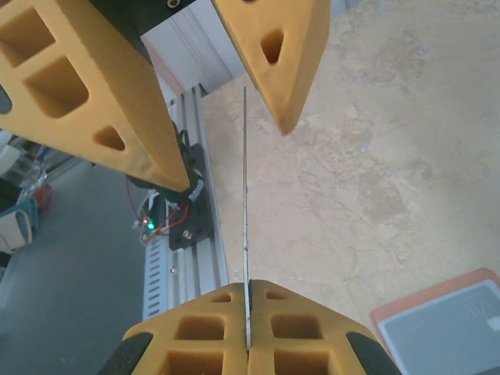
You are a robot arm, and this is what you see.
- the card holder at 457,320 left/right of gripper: right
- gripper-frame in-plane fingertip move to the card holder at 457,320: right by 162 mm; down by 129 mm
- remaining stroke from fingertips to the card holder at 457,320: 99 mm
